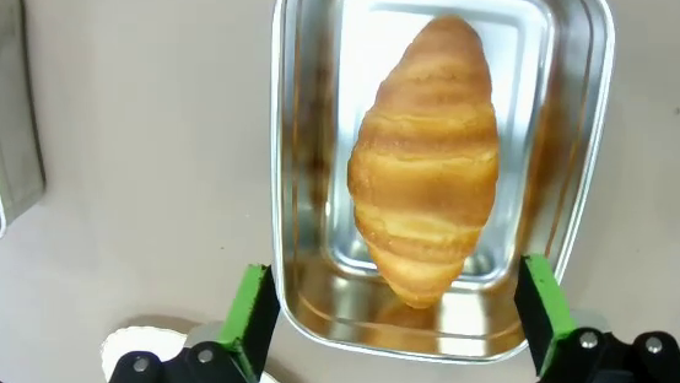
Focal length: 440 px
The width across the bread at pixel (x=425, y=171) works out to 6.4cm.
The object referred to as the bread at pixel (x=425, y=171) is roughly 12.7cm long.
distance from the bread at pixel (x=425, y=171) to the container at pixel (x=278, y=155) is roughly 6.0cm
